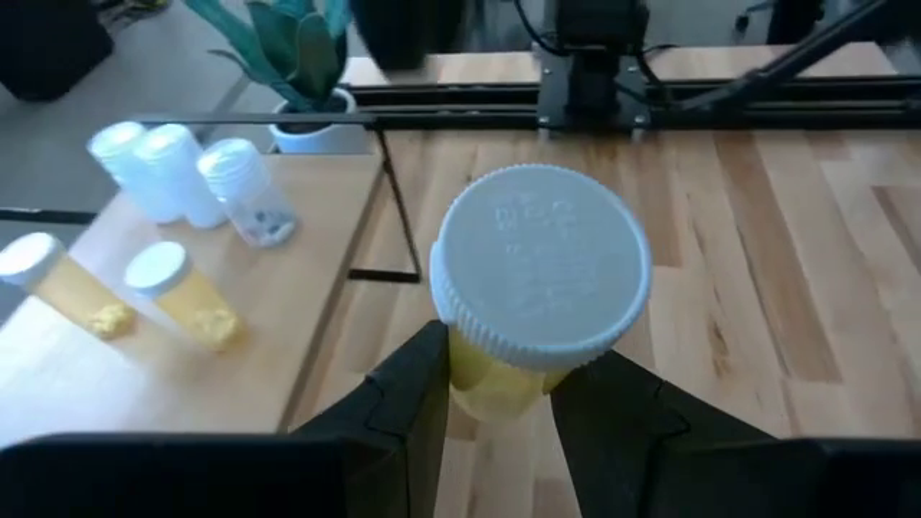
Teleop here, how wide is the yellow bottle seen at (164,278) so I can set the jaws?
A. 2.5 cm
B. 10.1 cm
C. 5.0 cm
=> A. 2.5 cm
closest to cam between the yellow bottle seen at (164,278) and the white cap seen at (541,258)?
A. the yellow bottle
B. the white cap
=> B. the white cap
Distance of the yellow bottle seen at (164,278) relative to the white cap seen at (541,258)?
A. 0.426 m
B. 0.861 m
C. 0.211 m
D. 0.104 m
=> C. 0.211 m
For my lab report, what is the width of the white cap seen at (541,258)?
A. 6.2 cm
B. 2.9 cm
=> B. 2.9 cm
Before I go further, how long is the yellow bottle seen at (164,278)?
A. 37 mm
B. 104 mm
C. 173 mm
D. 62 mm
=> D. 62 mm
